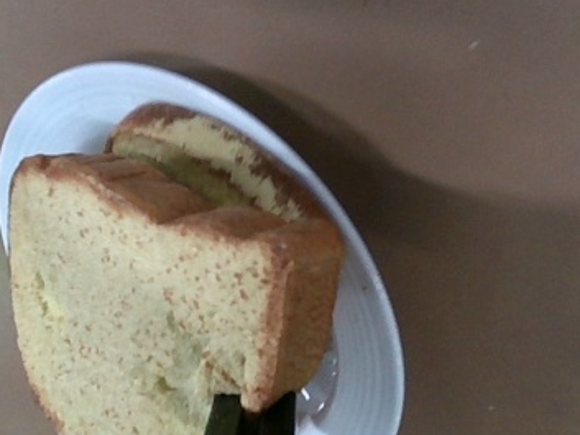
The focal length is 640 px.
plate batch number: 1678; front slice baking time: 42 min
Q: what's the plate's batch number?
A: The plate's batch number is 1678.
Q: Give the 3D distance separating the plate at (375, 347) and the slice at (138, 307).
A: Approx. 9.4 cm
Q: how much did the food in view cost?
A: Can't tell from the photo.
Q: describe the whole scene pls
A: Thick pieces of pale yellow bread or cake with brown crusts sit on a white plate, which rests on a plain brown surface. A dark gripper tip is at the bottom edge, touching the front piece. A shadow falls on the surface to the right of the plate.
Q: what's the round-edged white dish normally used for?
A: It's normally used for serving or holding food.
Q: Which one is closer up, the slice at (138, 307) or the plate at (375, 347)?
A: The slice
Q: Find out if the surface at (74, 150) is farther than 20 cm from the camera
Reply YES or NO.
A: YES
